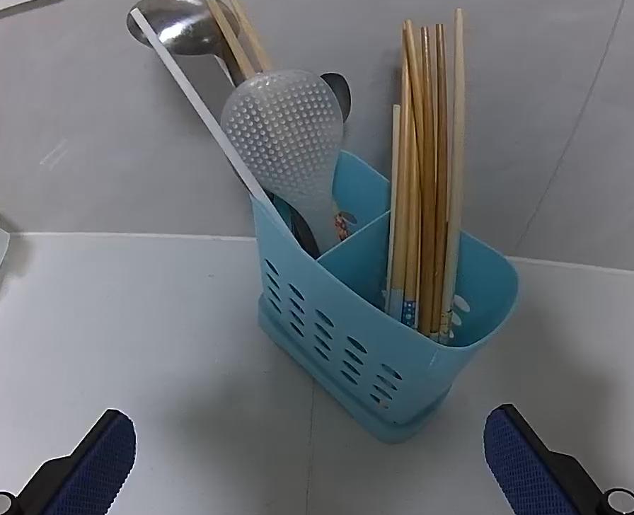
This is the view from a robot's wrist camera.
Prompt: Report the depth value at the thin white stick at pixel (199, 108). Use cm. Roughly is fine. Don't use digits.
Response: twenty-one centimetres

Prompt: Does the camera see the spot at (95, 56) from a shorter distance than the steel ladle at pixel (177, 23)?
Response: no

Prompt: is the blue two-compartment holder at pixel (386, 327) more distant from the lens than the spot at (197, 240)
Response: no

Prompt: What's the distance from my viewpoint to the translucent rice paddle at pixel (284, 143), in cm? Roughly is fine. Don't use digits.
Response: twenty-three centimetres

Prompt: I'm wondering how far the translucent rice paddle at pixel (284, 143) is from the thin white stick at pixel (199, 108). Use cm. Roughly is fine. Don't use digits.
Response: five centimetres

Prompt: Range to the spot at (273, 338), in cm? Roughly is fine. Don't use digits.
Response: thirty-three centimetres

